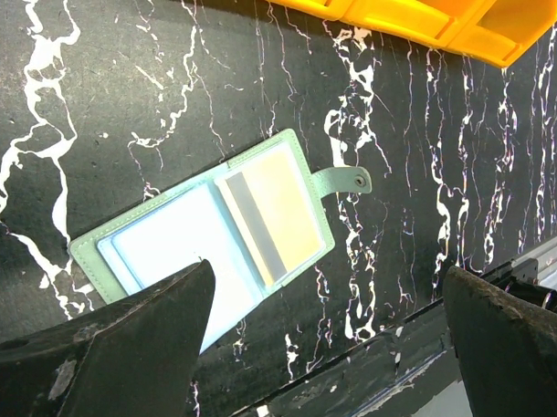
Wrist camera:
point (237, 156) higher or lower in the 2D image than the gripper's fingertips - Higher.
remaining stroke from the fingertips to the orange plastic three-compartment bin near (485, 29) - 27.5 cm.
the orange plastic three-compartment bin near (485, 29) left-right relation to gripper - Right.
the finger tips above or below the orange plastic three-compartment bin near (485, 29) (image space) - Below.
